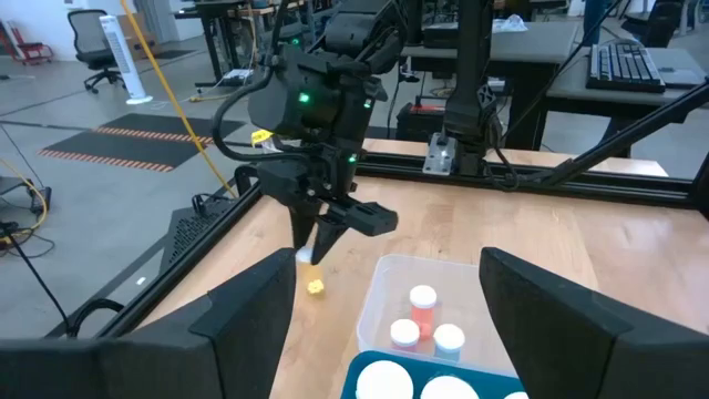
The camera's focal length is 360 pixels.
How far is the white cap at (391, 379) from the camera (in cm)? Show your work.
Physical size: about 4.3 cm
Edge pixels: (358, 379), (411, 379)
Apparent size = 411 - 358 = 53 px
Depth = focal length * physical size / apparent size = 360 * 4.3 / 53 = 29.2 cm
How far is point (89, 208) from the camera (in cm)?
227.2
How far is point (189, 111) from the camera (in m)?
3.725
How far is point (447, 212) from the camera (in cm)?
59.6
